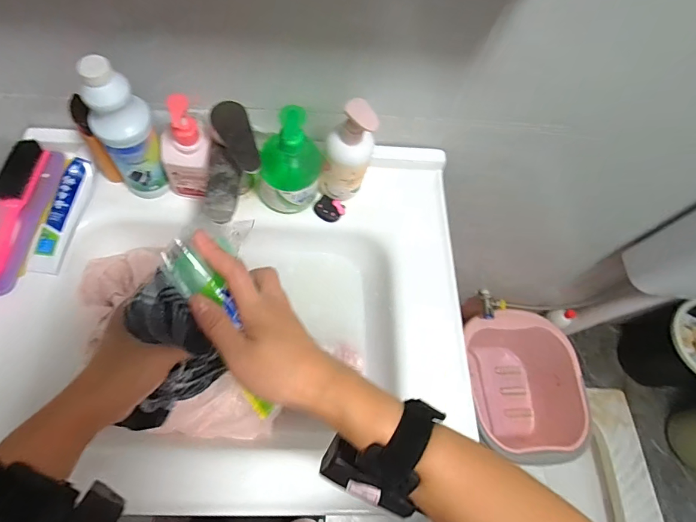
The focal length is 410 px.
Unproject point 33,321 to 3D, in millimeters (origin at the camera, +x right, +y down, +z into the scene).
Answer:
(-394, 76, 476)

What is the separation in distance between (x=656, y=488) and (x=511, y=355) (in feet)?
1.883

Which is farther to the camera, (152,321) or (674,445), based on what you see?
(674,445)

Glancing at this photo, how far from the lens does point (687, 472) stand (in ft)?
4.475

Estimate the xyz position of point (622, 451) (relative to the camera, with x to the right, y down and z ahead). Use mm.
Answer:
(858, 601, 1393)

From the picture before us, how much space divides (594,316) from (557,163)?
1.564ft

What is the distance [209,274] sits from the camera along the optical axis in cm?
28.5

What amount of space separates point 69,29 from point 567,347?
1.332 m

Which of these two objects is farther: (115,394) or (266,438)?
(266,438)

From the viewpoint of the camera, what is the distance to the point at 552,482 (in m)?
1.445

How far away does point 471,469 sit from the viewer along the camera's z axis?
25.2cm

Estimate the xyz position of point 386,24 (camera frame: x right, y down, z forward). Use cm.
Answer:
(5.3, -33.8, 59.6)

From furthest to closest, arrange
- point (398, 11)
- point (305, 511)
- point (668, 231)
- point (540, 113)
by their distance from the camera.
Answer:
point (540, 113)
point (668, 231)
point (398, 11)
point (305, 511)

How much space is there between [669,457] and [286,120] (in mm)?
1594

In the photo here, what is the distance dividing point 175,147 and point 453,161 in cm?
109.9

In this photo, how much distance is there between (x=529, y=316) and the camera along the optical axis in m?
1.227

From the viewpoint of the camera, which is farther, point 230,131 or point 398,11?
point 398,11

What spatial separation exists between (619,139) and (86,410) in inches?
47.19

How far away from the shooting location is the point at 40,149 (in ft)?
1.715

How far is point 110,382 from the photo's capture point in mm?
264

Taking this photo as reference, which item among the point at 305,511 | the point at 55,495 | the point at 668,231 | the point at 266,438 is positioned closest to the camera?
the point at 55,495

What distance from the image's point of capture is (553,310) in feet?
4.510

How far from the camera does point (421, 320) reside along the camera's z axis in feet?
1.784
